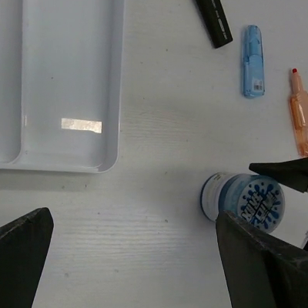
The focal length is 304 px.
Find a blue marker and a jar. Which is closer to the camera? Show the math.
Blue marker: at (253, 49), depth: about 36.0 cm
Jar: at (242, 202), depth: about 30.0 cm
Depths: 30.0 < 36.0
Closer to the camera: jar
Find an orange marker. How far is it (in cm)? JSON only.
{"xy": [301, 110], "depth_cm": 39.0}
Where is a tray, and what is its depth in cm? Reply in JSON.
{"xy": [18, 71], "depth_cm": 28.7}
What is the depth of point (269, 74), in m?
0.383
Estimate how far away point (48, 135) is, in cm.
30.1
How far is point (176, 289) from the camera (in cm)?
36.4
